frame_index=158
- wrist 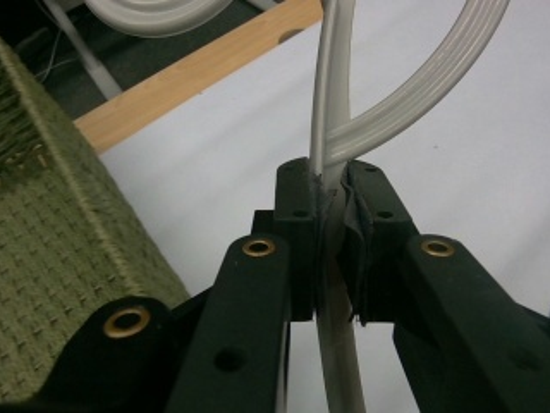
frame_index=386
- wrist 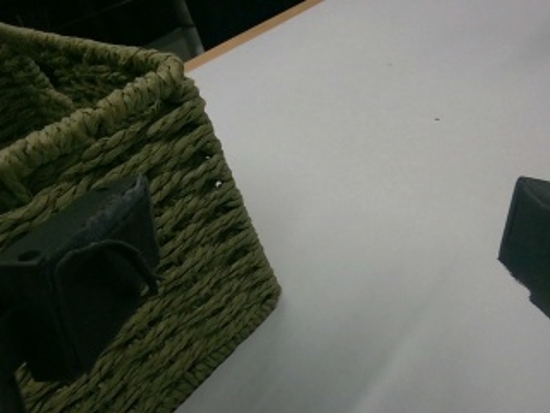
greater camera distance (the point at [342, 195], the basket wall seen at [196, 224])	The point at [342, 195].
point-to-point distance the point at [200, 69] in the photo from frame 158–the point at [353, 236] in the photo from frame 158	44.0 centimeters.
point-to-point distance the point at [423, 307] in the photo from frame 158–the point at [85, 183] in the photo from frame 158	22.6 centimeters.
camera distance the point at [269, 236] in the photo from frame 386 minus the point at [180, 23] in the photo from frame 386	-157.6 centimeters.
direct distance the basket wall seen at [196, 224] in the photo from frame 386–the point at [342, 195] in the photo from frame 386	12.0 centimeters.
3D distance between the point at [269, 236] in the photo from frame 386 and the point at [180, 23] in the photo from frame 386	185.9 centimeters.
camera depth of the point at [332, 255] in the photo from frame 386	19.7 centimeters.
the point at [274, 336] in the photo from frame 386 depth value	17.0 centimeters.
